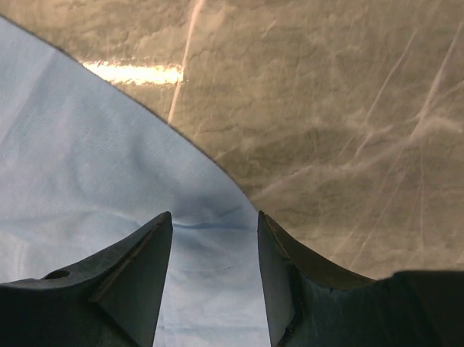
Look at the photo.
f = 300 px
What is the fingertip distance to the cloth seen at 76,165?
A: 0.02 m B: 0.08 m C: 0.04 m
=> B
